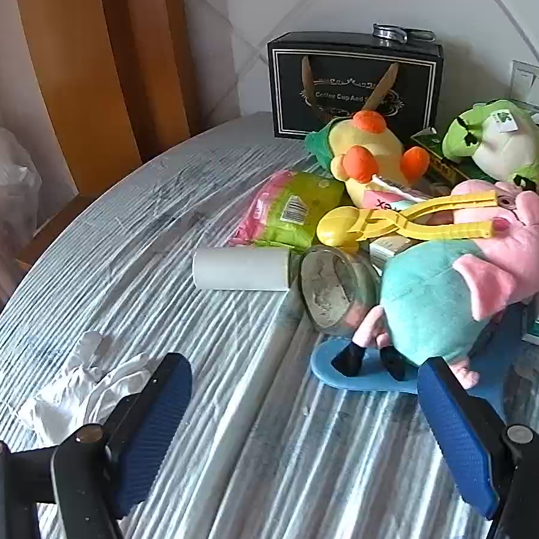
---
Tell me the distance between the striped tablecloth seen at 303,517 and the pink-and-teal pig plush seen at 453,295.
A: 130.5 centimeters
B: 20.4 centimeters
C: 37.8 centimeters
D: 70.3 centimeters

B

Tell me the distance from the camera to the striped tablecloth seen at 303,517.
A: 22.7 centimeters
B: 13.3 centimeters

A

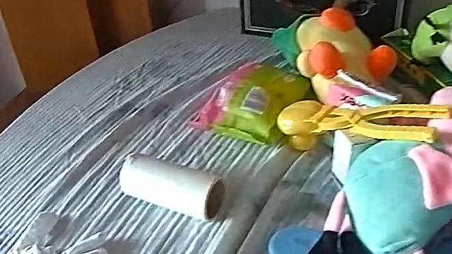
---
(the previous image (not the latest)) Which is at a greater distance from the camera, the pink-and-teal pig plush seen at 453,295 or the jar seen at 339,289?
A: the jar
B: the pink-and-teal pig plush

A

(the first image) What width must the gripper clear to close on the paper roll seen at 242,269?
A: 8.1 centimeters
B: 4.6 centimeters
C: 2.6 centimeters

B

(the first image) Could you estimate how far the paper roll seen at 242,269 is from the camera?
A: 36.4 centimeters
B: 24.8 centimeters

A

